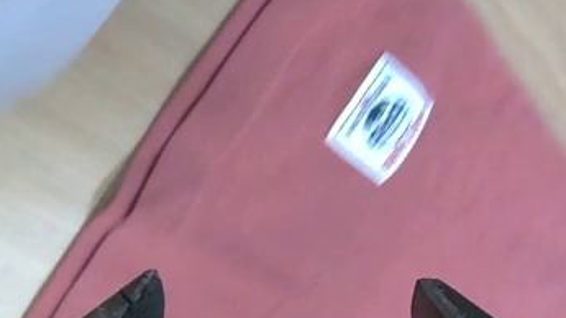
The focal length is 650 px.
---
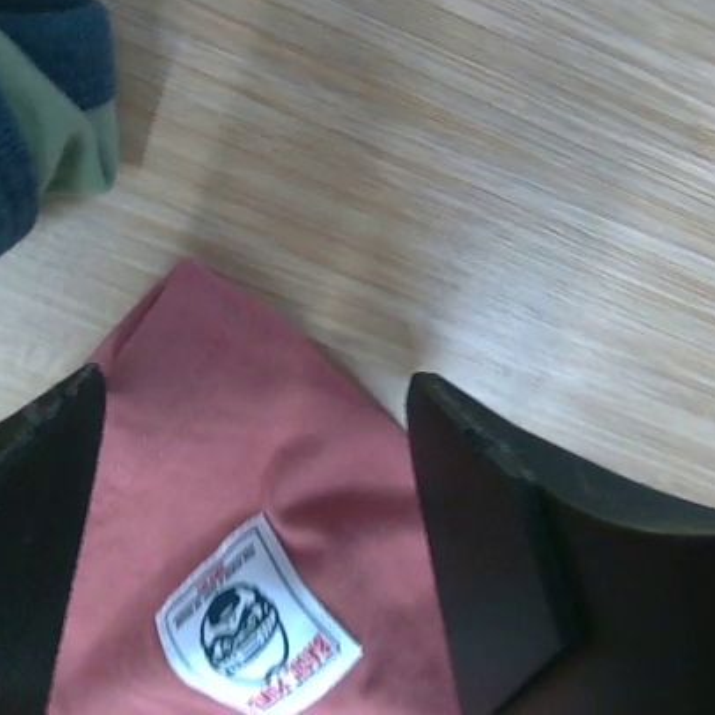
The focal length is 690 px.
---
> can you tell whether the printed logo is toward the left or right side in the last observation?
Left
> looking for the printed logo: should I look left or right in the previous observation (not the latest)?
Right
